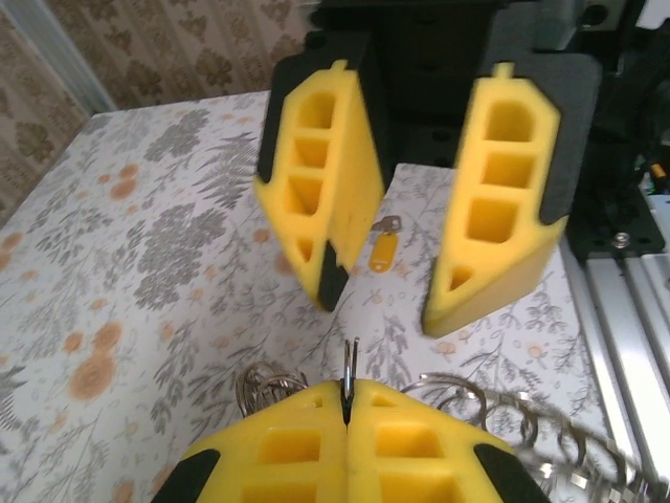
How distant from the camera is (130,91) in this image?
2.501ft

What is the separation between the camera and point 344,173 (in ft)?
0.377

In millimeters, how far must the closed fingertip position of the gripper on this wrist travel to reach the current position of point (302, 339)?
277

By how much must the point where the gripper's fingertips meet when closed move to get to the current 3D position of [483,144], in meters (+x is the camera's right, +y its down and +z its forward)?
(0.032, -0.060, 0.002)

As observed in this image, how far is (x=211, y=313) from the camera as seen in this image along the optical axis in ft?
1.320

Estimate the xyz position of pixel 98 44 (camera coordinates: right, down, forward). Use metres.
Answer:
(-0.412, -0.357, 0.694)

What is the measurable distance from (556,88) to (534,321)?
10.99 inches

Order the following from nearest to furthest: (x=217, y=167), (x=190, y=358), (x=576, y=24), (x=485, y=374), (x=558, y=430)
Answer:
(x=576, y=24) < (x=558, y=430) < (x=485, y=374) < (x=190, y=358) < (x=217, y=167)

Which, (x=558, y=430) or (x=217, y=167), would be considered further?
(x=217, y=167)

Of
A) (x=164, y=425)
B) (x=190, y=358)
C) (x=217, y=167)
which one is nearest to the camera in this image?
(x=164, y=425)

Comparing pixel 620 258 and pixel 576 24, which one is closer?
pixel 576 24

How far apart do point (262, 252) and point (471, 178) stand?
364mm

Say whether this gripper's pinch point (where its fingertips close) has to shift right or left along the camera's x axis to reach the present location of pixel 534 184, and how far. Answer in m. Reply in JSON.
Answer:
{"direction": "right", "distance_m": 0.042}

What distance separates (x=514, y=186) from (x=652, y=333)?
29.7 cm

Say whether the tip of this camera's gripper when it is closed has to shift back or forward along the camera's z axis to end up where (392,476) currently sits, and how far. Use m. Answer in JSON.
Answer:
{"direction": "back", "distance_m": 0.036}

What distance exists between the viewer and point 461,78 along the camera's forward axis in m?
0.127

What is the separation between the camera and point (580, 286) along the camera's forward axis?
1.128 ft

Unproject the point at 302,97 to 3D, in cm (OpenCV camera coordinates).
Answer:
(-1.0, -4.4, 11.5)

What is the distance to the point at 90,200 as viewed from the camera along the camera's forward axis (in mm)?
567

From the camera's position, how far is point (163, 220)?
19.94 inches

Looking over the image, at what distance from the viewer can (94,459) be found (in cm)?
33.4

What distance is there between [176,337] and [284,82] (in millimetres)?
336

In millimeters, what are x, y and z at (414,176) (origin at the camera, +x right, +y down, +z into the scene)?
(86, -86, 465)

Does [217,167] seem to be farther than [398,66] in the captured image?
Yes

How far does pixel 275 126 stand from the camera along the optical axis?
0.381 feet

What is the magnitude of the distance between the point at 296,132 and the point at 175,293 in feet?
1.186

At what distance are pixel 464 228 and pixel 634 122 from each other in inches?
11.90
